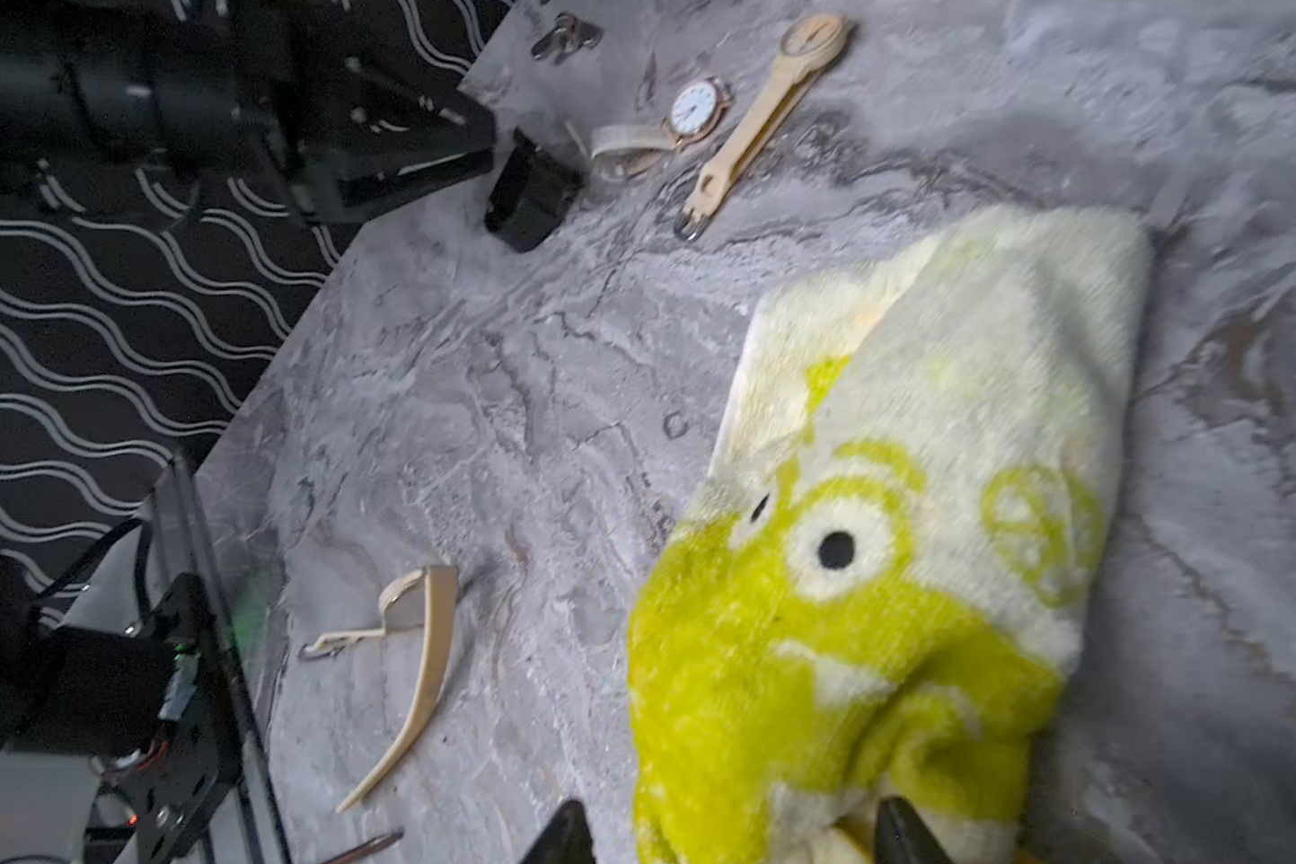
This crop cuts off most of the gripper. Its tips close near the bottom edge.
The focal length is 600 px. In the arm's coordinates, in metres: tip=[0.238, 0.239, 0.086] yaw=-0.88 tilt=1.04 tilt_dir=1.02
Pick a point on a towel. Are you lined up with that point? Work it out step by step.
Towel: pixel (879, 544)
Spot straight below the gripper: (837, 839)
Offset right in the picture ~ 0.020 m
Offset up in the picture ~ 0.055 m
Picture right, in the arm's axes = (cos(yaw), sin(yaw)) = (cos(-0.88), sin(-0.88)) = (0.637, -0.771)
Picture up, in the arm's axes = (-sin(yaw), cos(yaw)) = (0.771, 0.637)
Move = offset right * picture right + offset up * picture up = 0.020 * (0.637, -0.771) + 0.055 * (0.771, 0.637) = (0.055, 0.020) m
New position = tip + move = (0.238, 0.239) + (0.055, 0.020) = (0.293, 0.259) m
Distance to move = sqrt(0.055**2 + 0.020**2) = 0.059 m
Lined up (within 0.02 m)? 0.059 >= 0.02, so no
